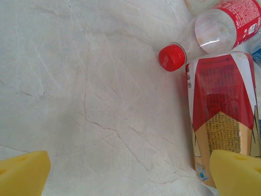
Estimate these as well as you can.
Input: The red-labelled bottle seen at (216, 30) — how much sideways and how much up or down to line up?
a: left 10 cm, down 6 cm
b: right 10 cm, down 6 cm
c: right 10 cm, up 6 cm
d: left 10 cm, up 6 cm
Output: c
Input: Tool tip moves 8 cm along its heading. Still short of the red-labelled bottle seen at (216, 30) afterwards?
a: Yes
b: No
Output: a
